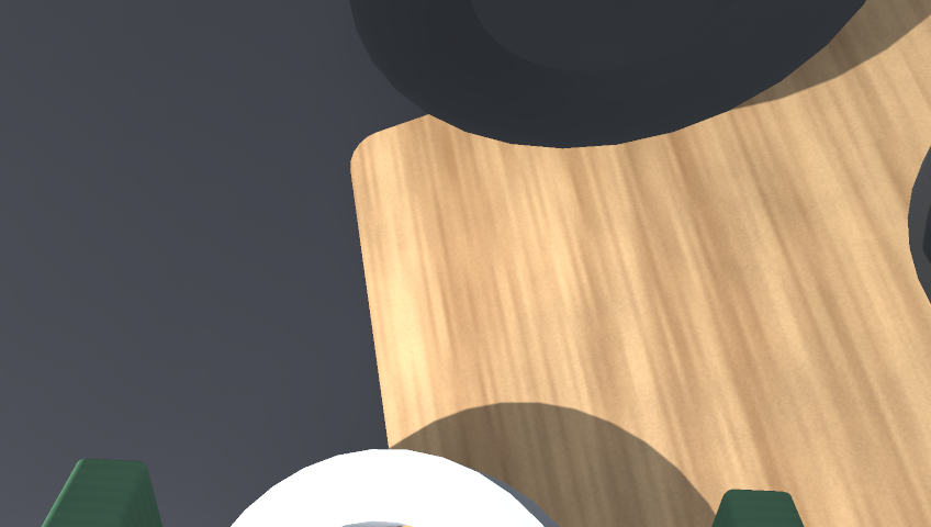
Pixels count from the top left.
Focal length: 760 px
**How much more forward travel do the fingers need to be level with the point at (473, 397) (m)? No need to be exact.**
0.09 meters

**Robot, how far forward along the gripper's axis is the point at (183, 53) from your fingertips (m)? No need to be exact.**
0.23 meters

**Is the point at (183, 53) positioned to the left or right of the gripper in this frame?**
left

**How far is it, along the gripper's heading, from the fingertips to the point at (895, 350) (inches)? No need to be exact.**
3 inches

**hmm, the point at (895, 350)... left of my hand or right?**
right

